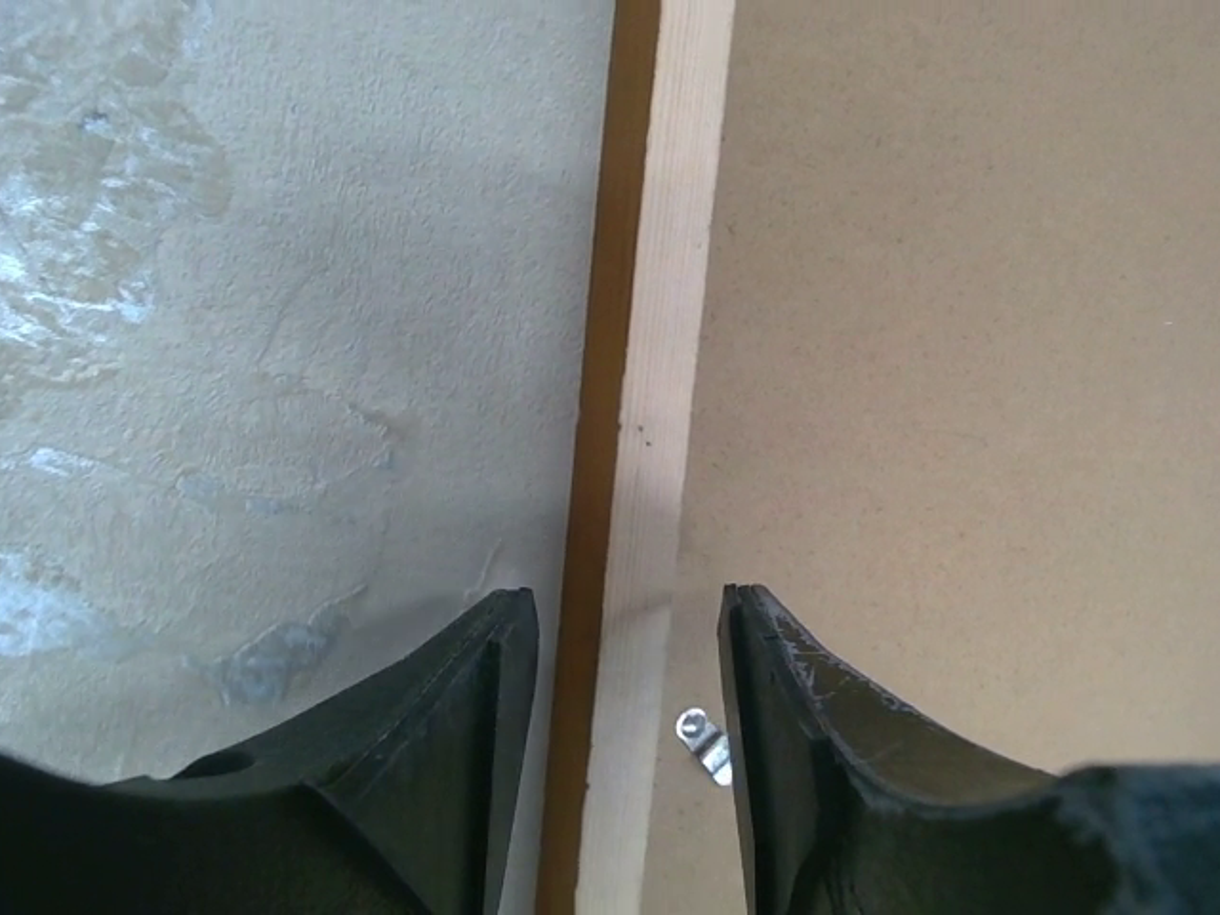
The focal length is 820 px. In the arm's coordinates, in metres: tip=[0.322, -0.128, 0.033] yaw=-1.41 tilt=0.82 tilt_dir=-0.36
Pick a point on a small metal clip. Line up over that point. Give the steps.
Small metal clip: pixel (704, 740)
Spot straight below the gripper: (611, 591)
Error right in the picture: about 0.025 m
Error up in the picture: about -0.039 m
Picture right, in the arm's axes = (cos(yaw), sin(yaw)) = (cos(-1.41), sin(-1.41)) = (0.160, -0.987)
Picture up, in the arm's axes = (-sin(yaw), cos(yaw)) = (0.987, 0.160)
Move = error right * picture right + error up * picture up = 0.025 * (0.160, -0.987) + (-0.039) * (0.987, 0.160) = (-0.034, -0.031) m
New position = tip + move = (0.322, -0.128) + (-0.034, -0.031) = (0.288, -0.159) m
Distance to move = sqrt((-0.034)^2 + (-0.031)^2) = 0.046 m
Lined up before moving (within 0.02 m)? 0.046 >= 0.02, so no
